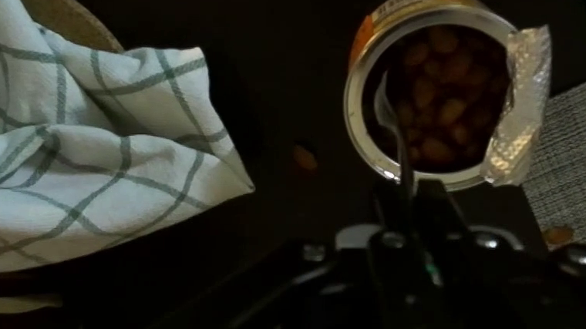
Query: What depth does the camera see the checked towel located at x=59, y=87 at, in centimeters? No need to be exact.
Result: The z-distance from the camera to the checked towel located at x=59, y=87 is 29 cm.
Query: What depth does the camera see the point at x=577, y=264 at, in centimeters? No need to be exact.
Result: The z-distance from the camera to the point at x=577, y=264 is 12 cm.
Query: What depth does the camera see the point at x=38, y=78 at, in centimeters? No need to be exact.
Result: The z-distance from the camera to the point at x=38, y=78 is 28 cm.
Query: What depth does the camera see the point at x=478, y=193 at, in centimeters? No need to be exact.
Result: The z-distance from the camera to the point at x=478, y=193 is 33 cm.
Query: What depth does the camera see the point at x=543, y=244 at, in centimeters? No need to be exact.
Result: The z-distance from the camera to the point at x=543, y=244 is 34 cm.
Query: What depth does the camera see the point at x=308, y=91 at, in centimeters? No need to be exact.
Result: The z-distance from the camera to the point at x=308, y=91 is 32 cm.
